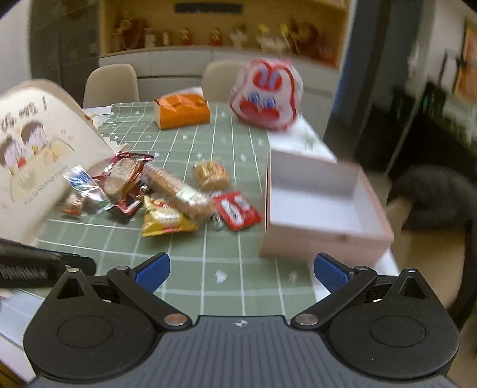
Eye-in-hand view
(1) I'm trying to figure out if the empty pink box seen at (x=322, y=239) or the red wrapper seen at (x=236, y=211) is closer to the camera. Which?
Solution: the empty pink box
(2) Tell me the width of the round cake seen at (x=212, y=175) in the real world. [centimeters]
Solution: 6.1 cm
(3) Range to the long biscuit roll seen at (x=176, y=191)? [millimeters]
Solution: 328 mm
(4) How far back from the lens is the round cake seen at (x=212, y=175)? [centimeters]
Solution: 38.7 cm
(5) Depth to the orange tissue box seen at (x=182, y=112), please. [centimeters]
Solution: 56.6 cm
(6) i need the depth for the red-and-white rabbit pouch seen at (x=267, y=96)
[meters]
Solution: 0.575 m
